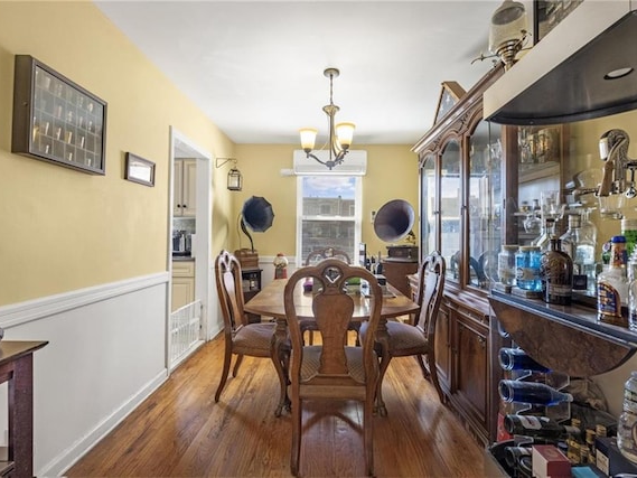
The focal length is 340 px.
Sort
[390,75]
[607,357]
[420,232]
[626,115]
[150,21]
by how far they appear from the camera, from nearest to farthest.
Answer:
1. [607,357]
2. [626,115]
3. [150,21]
4. [390,75]
5. [420,232]

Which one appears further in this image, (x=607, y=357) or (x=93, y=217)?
(x=93, y=217)

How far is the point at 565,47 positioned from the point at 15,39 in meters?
1.94

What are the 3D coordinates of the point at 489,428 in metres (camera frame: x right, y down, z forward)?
(0.76, 0.83, 1.48)

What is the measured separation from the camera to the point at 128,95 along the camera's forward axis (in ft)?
7.27

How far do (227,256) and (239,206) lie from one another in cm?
230

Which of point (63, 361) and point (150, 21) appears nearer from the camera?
point (63, 361)

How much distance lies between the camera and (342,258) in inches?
143

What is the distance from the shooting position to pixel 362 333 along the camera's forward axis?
197cm

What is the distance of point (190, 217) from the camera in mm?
4113

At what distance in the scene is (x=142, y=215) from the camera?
241 centimetres

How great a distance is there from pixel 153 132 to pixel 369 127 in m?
2.29

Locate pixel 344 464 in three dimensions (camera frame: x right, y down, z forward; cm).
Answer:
(13, 112, 170)

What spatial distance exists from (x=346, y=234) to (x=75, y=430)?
3564 mm

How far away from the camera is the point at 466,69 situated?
2461 millimetres

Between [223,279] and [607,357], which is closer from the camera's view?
[607,357]

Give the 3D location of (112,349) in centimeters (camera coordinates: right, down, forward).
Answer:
(-122, 66, 205)

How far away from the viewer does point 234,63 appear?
2.43 metres

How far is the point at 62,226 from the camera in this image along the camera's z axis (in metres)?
1.66

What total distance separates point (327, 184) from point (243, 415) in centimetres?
324

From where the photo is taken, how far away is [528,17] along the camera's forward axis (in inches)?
67.8

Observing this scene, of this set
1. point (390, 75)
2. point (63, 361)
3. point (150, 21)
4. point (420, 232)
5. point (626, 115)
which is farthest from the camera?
point (420, 232)

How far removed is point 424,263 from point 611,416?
1.54m
